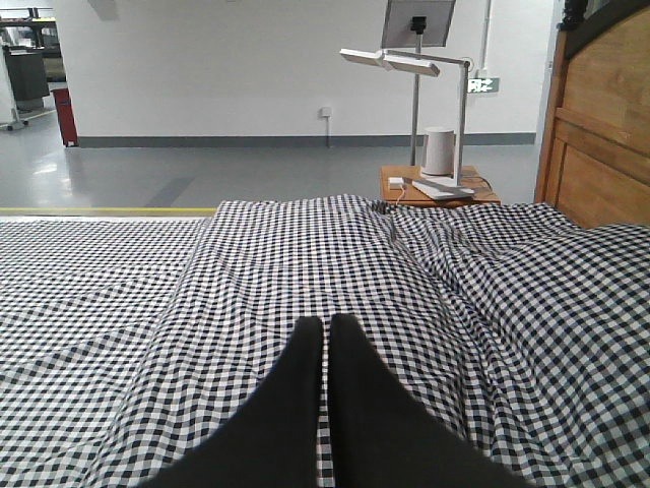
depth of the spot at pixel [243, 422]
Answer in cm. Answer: 7.4 centimetres.
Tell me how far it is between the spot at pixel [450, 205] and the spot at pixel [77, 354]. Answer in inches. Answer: 48.2 inches.
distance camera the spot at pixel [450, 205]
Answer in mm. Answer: 1713 millimetres.
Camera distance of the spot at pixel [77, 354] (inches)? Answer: 36.0 inches.
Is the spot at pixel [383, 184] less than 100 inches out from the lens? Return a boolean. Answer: True
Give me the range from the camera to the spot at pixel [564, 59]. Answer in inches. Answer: 54.8 inches.
